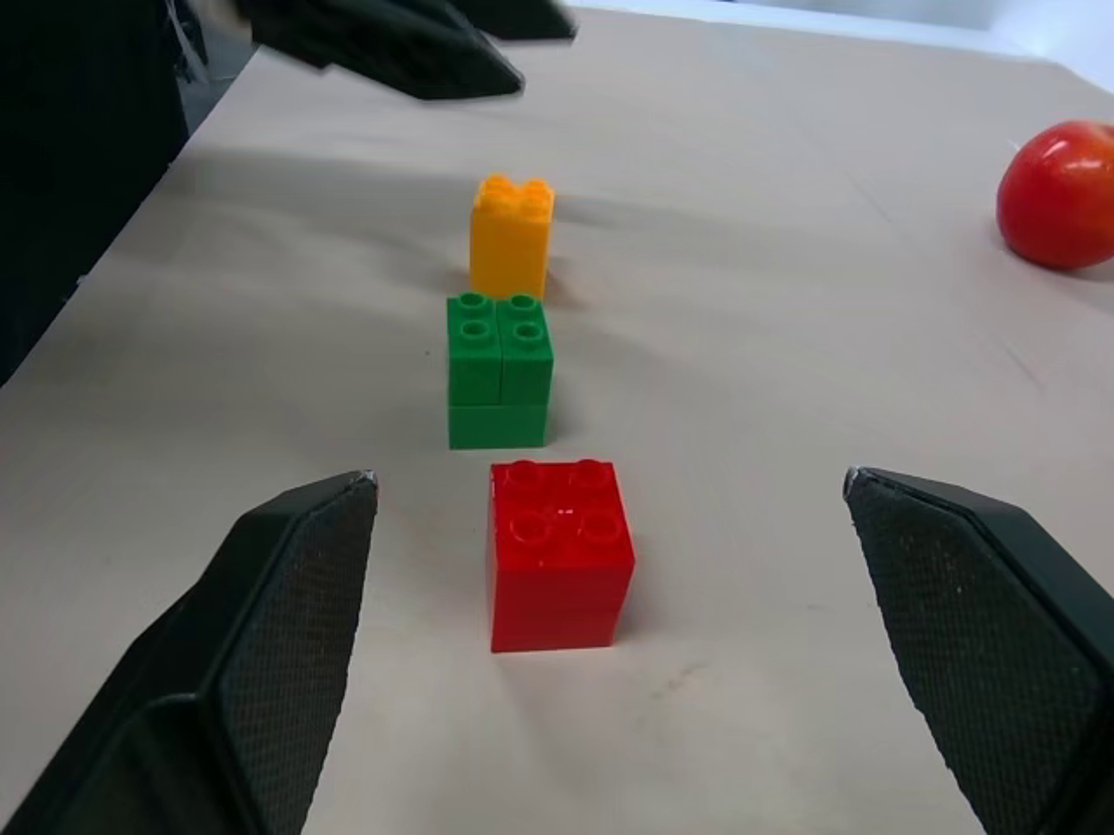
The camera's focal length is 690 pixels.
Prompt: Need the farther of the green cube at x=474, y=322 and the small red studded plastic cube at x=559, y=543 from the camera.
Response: the green cube

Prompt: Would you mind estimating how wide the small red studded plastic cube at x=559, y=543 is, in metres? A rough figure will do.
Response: 0.03 metres

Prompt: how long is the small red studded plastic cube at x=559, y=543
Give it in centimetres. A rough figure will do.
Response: 5 centimetres

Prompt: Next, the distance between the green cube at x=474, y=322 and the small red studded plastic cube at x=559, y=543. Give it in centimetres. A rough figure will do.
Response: 8 centimetres

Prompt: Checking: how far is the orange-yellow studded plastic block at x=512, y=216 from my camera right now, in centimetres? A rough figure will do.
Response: 26 centimetres

